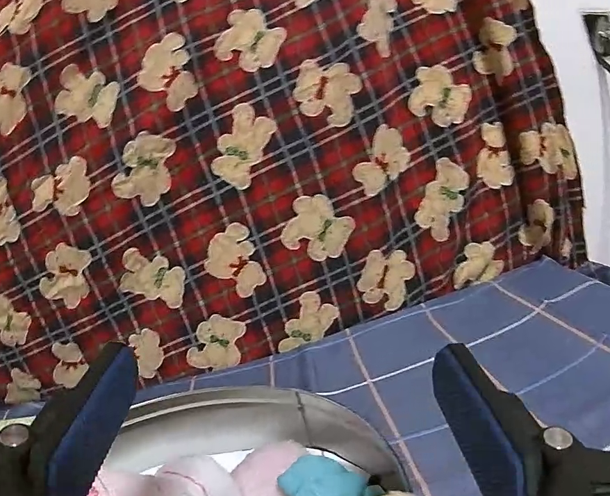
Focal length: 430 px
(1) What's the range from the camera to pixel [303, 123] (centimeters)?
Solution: About 42.7 cm
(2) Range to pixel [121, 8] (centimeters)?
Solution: About 37.0 cm
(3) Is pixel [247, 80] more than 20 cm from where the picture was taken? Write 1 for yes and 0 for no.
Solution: 1
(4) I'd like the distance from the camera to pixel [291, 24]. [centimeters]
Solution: About 40.5 cm
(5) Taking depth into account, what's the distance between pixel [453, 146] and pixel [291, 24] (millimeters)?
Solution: About 221 mm
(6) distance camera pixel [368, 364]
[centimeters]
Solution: About 39.6 cm
